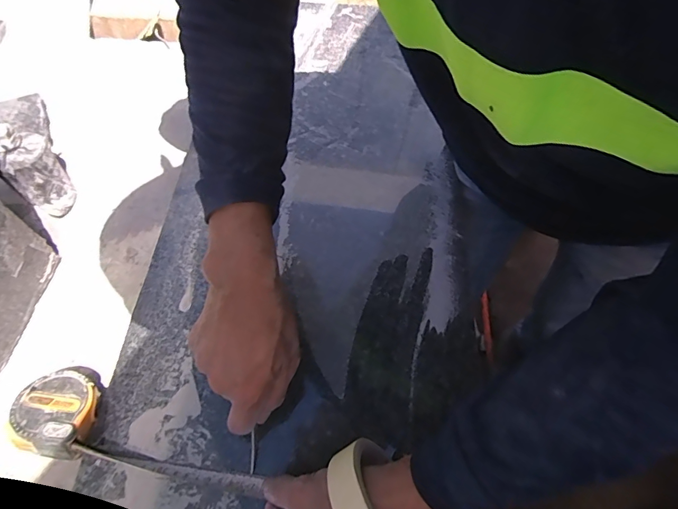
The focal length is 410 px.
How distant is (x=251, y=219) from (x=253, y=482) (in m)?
0.24

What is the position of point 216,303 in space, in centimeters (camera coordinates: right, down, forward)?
(-9.9, 3.9, 32.9)

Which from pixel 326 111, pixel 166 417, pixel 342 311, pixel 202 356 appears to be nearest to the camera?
pixel 202 356

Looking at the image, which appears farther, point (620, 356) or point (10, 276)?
point (10, 276)

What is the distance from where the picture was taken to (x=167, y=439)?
38.2cm

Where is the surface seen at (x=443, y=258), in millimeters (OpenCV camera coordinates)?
(126, 5, 497)

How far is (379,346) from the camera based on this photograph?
1.437ft

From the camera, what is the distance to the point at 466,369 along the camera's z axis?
1.408ft

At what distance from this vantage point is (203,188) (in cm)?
31.4

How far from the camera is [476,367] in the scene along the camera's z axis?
429mm

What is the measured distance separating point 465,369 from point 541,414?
19.9 centimetres

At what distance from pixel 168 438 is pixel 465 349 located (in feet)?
1.01

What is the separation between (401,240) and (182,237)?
0.27m

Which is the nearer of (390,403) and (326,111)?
(390,403)

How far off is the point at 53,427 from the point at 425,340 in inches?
14.08

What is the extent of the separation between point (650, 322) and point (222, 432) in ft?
1.14

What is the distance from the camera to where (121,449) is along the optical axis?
37.5 cm

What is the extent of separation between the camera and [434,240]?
511mm

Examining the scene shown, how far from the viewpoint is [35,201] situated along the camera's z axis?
1.657 ft

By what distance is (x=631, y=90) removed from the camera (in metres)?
0.18

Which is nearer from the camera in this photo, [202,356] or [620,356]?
[620,356]

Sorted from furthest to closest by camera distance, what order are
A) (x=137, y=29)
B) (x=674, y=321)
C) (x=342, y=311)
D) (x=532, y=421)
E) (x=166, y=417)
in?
(x=137, y=29), (x=342, y=311), (x=166, y=417), (x=532, y=421), (x=674, y=321)

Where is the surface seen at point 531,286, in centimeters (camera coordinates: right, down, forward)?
(49.7, 8.2, 106.8)
